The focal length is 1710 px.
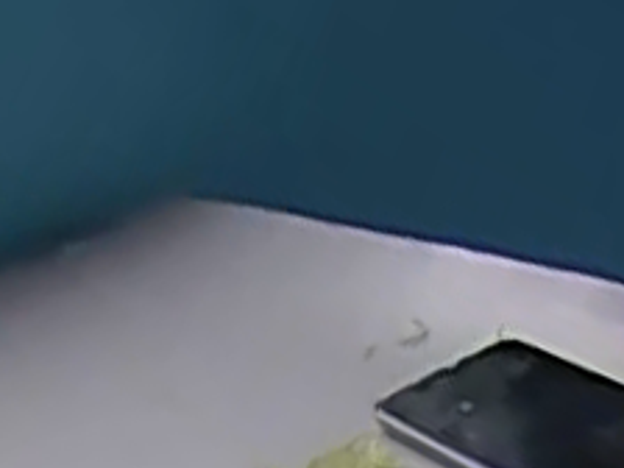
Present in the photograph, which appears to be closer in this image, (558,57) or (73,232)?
(73,232)

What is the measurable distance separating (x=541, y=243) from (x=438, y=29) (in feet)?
0.985

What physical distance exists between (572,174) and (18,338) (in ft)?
2.949

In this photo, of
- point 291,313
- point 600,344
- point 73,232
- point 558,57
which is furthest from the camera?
point 558,57

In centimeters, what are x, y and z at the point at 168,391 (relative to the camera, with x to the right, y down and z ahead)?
(-6.1, 6.8, 75.6)

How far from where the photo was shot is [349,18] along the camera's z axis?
1.501m

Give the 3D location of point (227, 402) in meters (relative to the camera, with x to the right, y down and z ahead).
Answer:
(-0.035, 0.071, 0.731)

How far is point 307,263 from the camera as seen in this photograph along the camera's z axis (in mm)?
826

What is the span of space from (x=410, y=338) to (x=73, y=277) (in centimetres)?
21.0

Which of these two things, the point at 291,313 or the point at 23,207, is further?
the point at 23,207

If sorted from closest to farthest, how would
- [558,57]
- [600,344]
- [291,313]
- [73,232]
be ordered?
[600,344] → [291,313] → [73,232] → [558,57]

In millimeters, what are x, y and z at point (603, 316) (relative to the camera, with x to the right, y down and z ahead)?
(122, 35, 711)

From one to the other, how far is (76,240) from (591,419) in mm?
378

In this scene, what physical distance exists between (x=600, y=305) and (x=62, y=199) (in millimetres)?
365

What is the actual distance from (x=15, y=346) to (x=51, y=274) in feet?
0.271

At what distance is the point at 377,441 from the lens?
2.189 ft

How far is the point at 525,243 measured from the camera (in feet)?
5.582

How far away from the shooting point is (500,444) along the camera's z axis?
0.631 meters

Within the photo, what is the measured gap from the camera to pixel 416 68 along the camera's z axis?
1541mm

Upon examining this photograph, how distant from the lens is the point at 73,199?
97.2 cm

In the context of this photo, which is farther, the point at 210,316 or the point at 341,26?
the point at 341,26

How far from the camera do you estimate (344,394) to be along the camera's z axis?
2.334ft

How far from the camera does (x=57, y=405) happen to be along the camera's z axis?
2.502 ft
